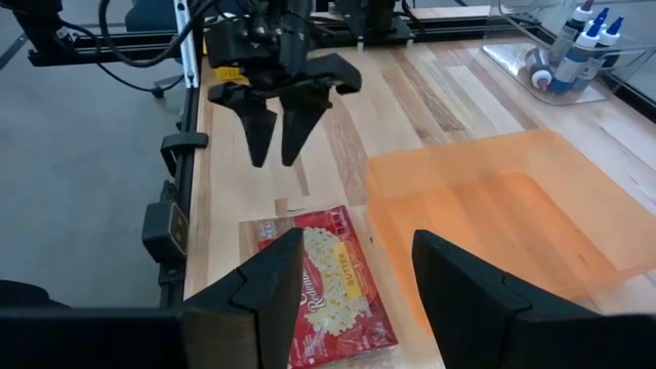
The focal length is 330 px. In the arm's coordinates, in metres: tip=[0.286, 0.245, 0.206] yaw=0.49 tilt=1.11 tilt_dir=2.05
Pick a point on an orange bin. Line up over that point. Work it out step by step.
Orange bin: pixel (508, 194)
Spot straight below the gripper: below the image
Offset right in the image ≈ 0.225 m
Offset up in the image ≈ 0.222 m
Image right, in the arm's axes = (cos(yaw), sin(yaw)) = (cos(0.49), sin(0.49)) = (0.882, 0.471)
Image up, in the arm's axes = (-sin(yaw), cos(yaw)) = (-0.471, 0.882)
Move = offset right * image right + offset up * image up = 0.225 * (0.882, 0.471) + 0.222 * (-0.471, 0.882) = (0.094, 0.302) m
Goal = tip + move = (0.286, 0.245) + (0.094, 0.302) = (0.380, 0.547) m
Distance to move = sqrt(0.094^2 + 0.302^2) = 0.316 m
Lined up already (within 0.02 m)? 0.316 >= 0.02, so no
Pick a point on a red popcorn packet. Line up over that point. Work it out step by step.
Red popcorn packet: pixel (342, 329)
Spot straight below the gripper: below the image
Offset right in the image ≈ 0.004 m
Offset up in the image ≈ 0.046 m
Image right, in the arm's axes = (cos(yaw), sin(yaw)) = (cos(0.49), sin(0.49)) = (0.882, 0.471)
Image up, in the arm's axes = (-sin(yaw), cos(yaw)) = (-0.471, 0.882)
Move = offset right * image right + offset up * image up = 0.004 * (0.882, 0.471) + 0.046 * (-0.471, 0.882) = (-0.018, 0.042) m
Goal = tip + move = (0.286, 0.245) + (-0.018, 0.042) = (0.268, 0.287) m
Distance to move = sqrt((-0.018)^2 + 0.042^2) = 0.046 m
Lined up already (within 0.02 m)? 0.046 >= 0.02, so no
